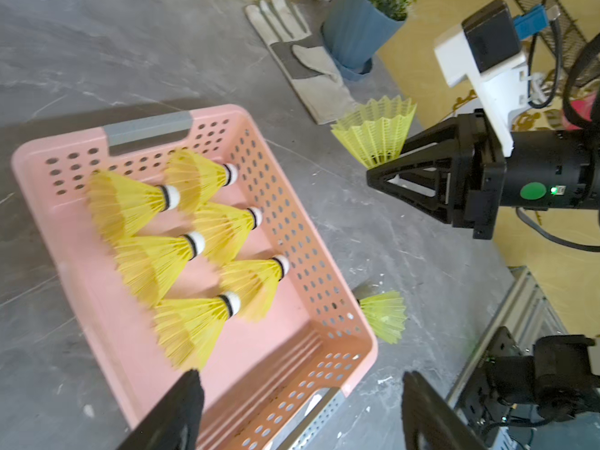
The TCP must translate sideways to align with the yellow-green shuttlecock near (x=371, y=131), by 6 centimetres to the right.
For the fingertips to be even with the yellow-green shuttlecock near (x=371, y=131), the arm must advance 19 centimetres.
